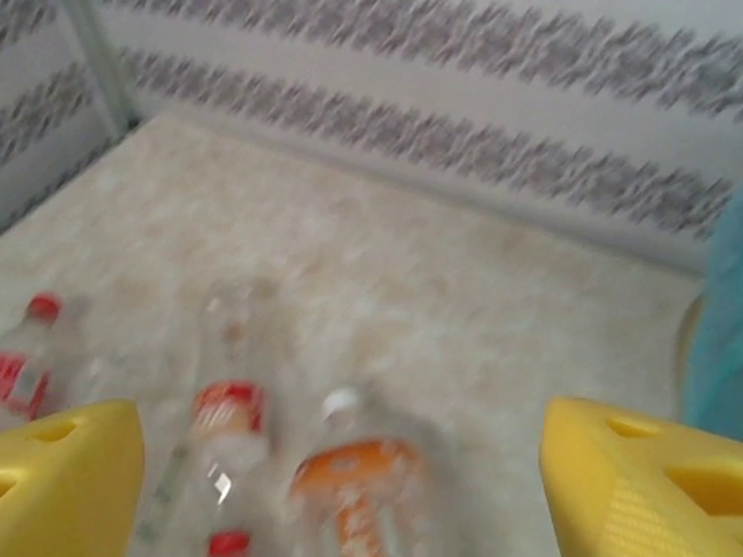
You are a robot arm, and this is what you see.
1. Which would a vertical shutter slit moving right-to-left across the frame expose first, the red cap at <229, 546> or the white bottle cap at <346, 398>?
the white bottle cap
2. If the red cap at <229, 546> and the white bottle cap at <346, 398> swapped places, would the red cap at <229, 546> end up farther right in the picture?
yes
